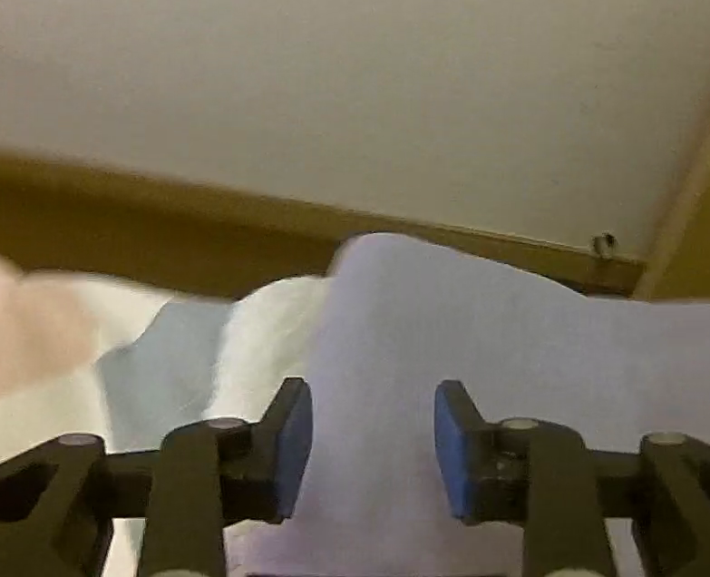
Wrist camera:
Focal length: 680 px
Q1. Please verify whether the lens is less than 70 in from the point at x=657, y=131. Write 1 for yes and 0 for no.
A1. 1

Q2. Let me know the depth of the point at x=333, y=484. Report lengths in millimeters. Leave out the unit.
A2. 196

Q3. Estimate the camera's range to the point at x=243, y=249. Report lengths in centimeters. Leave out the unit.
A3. 135.1

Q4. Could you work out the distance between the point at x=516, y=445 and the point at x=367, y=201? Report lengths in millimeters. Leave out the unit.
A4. 1267

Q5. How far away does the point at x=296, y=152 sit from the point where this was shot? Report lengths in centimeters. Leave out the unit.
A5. 128.6

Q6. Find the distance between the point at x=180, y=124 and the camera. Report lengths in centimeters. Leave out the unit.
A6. 126.9

